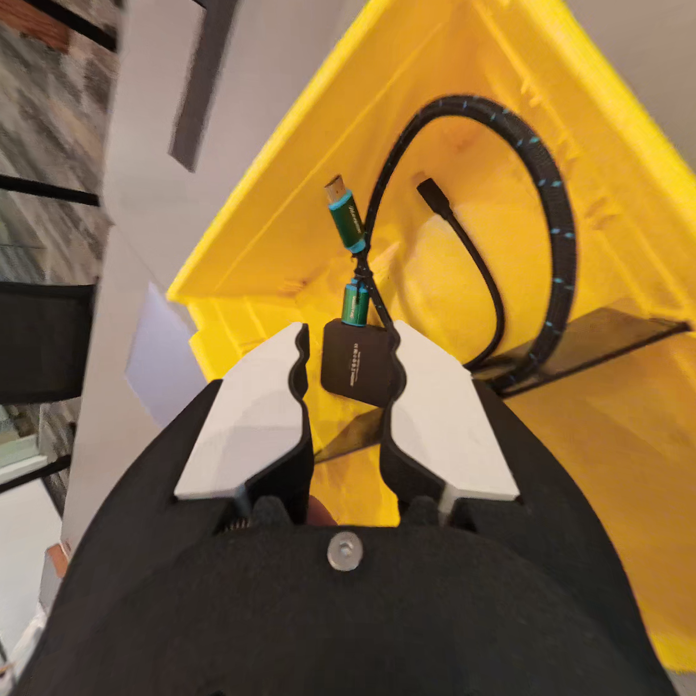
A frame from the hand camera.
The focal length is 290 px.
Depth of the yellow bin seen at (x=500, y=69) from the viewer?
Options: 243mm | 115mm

115mm

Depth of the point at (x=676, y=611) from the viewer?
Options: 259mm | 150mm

150mm

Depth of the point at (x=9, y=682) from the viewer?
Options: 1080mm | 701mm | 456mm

1080mm

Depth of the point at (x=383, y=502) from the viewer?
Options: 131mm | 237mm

237mm

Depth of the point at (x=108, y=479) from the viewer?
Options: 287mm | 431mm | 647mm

647mm

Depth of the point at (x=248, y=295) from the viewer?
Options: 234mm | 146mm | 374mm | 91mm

234mm

